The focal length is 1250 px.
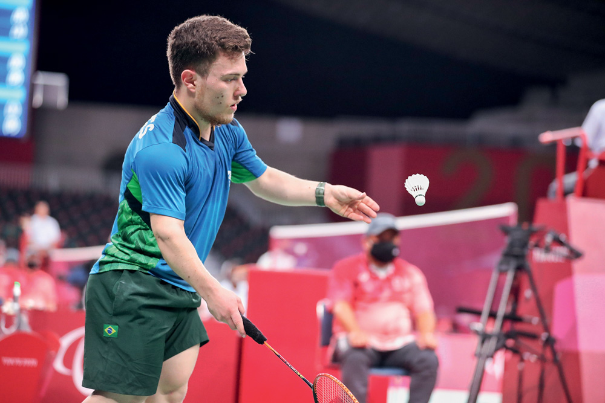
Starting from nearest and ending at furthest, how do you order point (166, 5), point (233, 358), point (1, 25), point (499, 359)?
point (233, 358) → point (499, 359) → point (1, 25) → point (166, 5)

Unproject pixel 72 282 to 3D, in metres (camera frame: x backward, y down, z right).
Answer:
(-17.97, 1.17, -3.32)

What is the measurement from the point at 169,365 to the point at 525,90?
28.0 meters

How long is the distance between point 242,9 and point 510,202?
23.4 ft

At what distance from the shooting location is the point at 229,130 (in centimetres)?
432

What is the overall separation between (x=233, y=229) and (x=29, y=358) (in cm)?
2275

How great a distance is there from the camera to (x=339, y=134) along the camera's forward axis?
3183 centimetres

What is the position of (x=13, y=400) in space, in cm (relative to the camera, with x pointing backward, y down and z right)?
(-686, 110, -159)

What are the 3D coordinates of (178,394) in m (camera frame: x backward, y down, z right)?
(-4.07, 0.63, -0.41)

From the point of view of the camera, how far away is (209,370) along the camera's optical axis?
6.25 meters

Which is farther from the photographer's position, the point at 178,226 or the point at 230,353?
the point at 230,353

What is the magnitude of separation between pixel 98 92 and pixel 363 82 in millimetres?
6551

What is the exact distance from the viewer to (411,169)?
2627 centimetres

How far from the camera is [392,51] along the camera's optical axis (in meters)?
30.1

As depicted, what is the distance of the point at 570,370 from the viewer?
7.34 metres

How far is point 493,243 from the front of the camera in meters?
18.3

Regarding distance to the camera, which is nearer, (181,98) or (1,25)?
(181,98)

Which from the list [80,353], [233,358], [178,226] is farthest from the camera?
[80,353]

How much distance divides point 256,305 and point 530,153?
67.0 feet

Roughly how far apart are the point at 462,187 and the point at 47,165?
1062 cm

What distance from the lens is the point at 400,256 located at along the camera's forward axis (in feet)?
56.9

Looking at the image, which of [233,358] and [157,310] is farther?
[233,358]

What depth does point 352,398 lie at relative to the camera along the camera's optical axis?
3.85 meters
